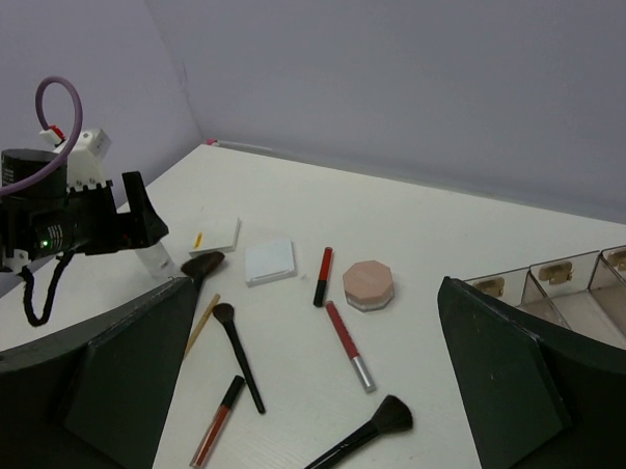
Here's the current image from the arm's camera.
Q1. Give me the depth of the wooden pencil at <201, 324>.
A1. approx. 22.0 inches

Q2. Nearer to camera: the spot at pixel <79, 331>, or the spot at pixel <71, 171>?
A2. the spot at pixel <79, 331>

Q3. Figure out the depth difference between the spot at pixel <54, 85> and the closer spot at pixel <551, 441>
A3. approx. 25.0 inches

Q4. Can you measure the red gloss tube at <216, 422> to the wooden pencil at <201, 324>?
A4. approx. 5.9 inches

Q5. Which is the far one, the pink compact at <368, 284> or the red gloss tube at <216, 422>?
A5. the pink compact

Q6. Give me the direct distance from the spot at pixel <430, 383> to the pink compact at <368, 284>.
A6. approx. 5.4 inches

Q7. What's the range from the camera to the spot at pixel <430, 383>?
A7. approx. 17.2 inches

Q8. Tell me how far into the scene the spot at pixel <297, 249> sits, measured from the camera.
A8. approx. 25.0 inches

